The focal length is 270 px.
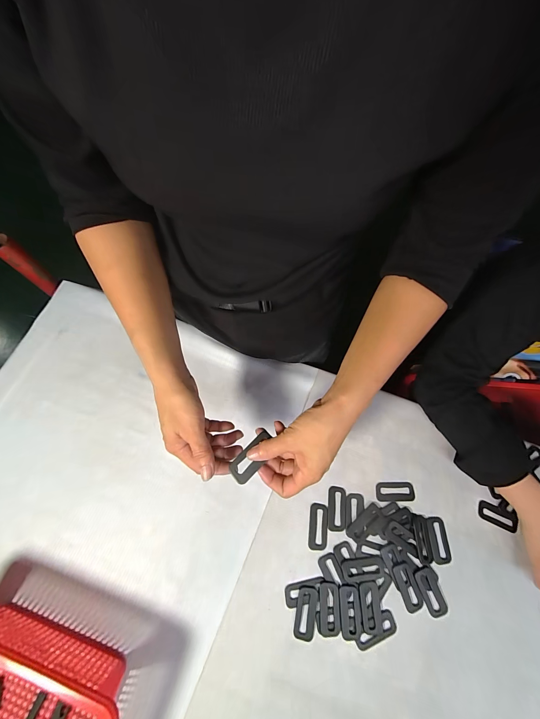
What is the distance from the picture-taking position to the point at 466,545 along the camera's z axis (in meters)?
0.408

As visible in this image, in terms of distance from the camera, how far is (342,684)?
0.354 metres

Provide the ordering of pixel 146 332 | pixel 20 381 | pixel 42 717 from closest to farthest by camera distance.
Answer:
pixel 146 332 < pixel 42 717 < pixel 20 381

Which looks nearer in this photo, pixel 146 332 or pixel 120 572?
pixel 146 332

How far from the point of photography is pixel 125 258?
28.6 cm

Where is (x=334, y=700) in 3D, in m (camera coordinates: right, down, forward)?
(0.084, 0.438, 0.349)

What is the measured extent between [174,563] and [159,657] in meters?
0.103

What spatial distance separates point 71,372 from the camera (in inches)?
18.44

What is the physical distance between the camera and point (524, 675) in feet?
1.188

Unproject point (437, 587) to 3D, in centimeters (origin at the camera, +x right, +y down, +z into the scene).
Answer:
(23.9, 32.6, 38.9)

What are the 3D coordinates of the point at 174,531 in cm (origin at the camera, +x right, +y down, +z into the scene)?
(-13.9, 25.1, 39.6)

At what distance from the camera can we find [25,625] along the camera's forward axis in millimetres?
337

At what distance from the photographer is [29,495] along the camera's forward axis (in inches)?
15.97

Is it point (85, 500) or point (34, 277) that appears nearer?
point (85, 500)

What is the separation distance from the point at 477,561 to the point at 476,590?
36 mm

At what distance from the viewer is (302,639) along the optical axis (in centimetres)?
36.2

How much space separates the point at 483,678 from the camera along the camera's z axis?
35.9 cm

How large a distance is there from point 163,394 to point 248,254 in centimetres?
16.5

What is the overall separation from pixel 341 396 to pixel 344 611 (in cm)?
32.9

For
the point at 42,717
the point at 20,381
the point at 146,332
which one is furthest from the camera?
the point at 20,381

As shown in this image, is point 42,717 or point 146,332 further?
point 42,717

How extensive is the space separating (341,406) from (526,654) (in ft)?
1.524

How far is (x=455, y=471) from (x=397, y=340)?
0.325 m
